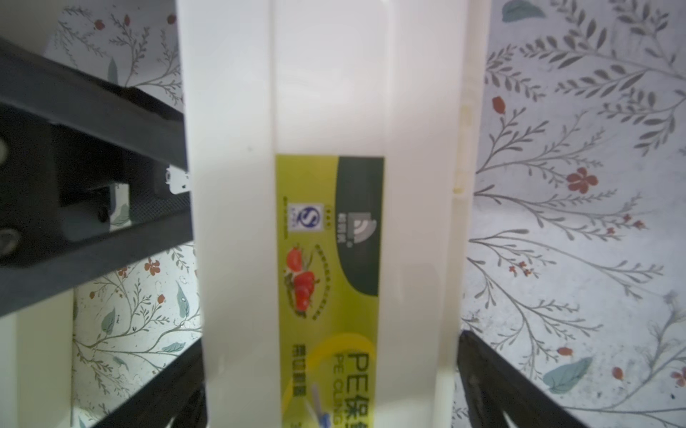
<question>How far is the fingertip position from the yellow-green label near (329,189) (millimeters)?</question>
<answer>63 millimeters from the fingertips.</answer>
